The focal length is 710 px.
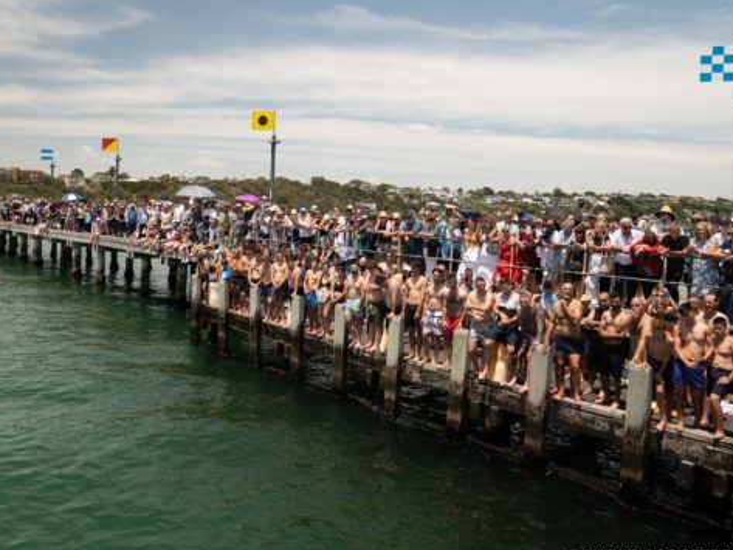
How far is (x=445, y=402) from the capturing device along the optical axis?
54.0ft

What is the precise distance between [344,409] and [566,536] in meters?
6.40

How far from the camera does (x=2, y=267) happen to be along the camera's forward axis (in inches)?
1650

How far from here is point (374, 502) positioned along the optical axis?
11.0 metres

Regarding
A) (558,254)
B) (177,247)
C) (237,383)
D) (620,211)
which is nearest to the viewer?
(558,254)

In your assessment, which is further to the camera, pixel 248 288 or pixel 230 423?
pixel 248 288

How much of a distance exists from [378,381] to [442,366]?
410 cm

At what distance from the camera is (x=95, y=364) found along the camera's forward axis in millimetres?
18482

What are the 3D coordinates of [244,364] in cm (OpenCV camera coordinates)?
(-333, 244, 1916)

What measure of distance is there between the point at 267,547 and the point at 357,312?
6658mm

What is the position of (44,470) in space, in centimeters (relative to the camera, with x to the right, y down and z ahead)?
(-538, 326, 1170)

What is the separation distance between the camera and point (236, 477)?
1172 cm

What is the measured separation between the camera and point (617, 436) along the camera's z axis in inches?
425

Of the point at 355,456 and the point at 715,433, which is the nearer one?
the point at 715,433

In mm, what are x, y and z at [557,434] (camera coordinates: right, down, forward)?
(3794, 3181, 14166)

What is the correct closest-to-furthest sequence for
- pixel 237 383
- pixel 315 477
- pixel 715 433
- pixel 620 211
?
pixel 715 433, pixel 315 477, pixel 237 383, pixel 620 211

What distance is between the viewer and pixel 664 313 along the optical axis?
10471 millimetres

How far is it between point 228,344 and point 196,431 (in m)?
6.43

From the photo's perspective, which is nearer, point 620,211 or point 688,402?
point 688,402

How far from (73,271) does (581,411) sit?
109 feet

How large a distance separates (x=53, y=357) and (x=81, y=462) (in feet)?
26.3

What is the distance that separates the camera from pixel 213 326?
21144 millimetres

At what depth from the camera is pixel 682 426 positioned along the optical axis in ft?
33.4
